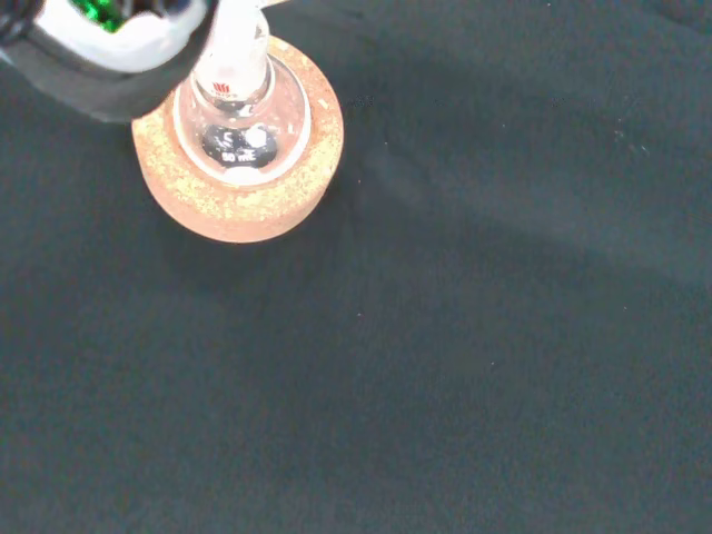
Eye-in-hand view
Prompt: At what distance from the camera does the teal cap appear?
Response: There isn't a teal cap in this view.

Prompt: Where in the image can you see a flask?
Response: [239, 116]

